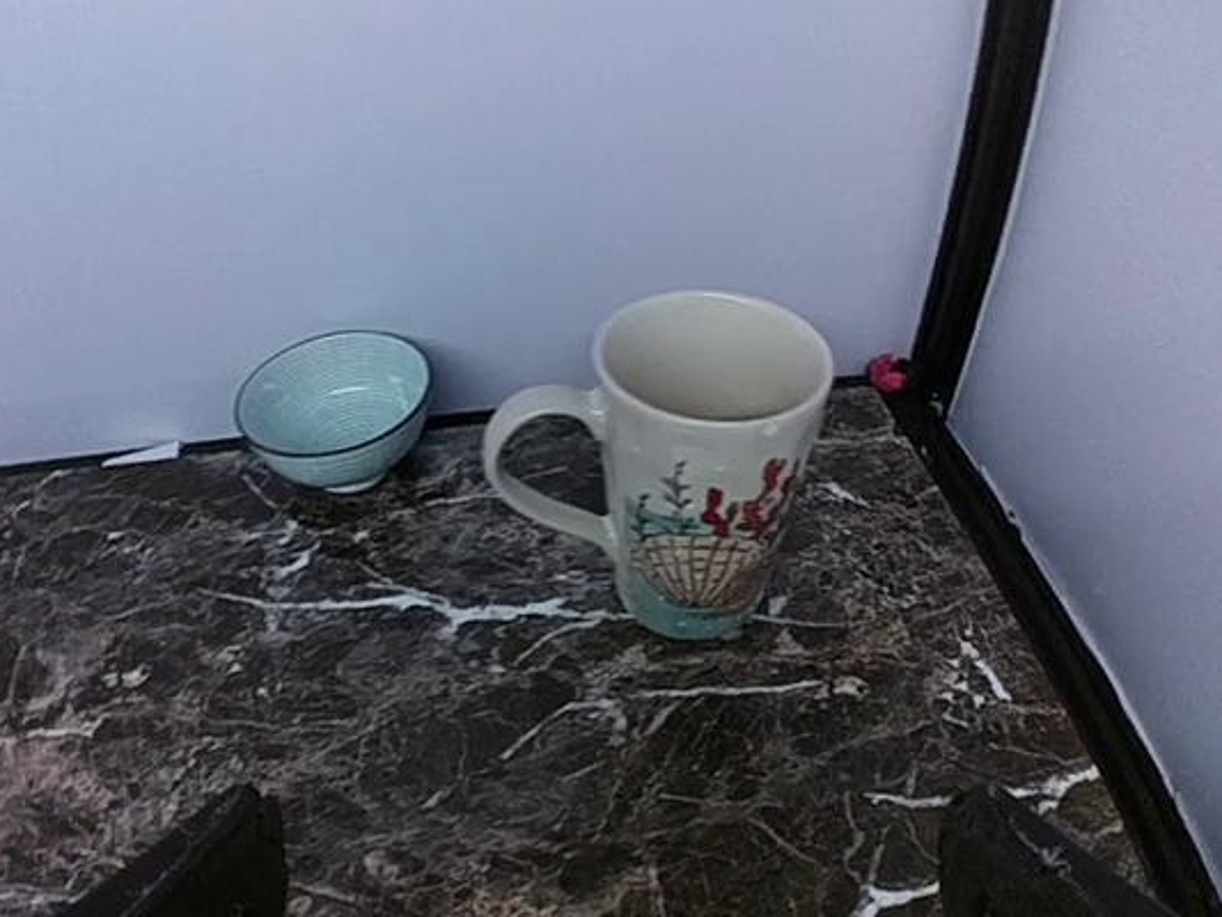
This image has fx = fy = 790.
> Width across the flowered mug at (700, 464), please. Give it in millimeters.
That'd be about 129 millimeters.
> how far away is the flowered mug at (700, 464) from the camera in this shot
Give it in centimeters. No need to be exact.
Estimated at 28 centimeters.
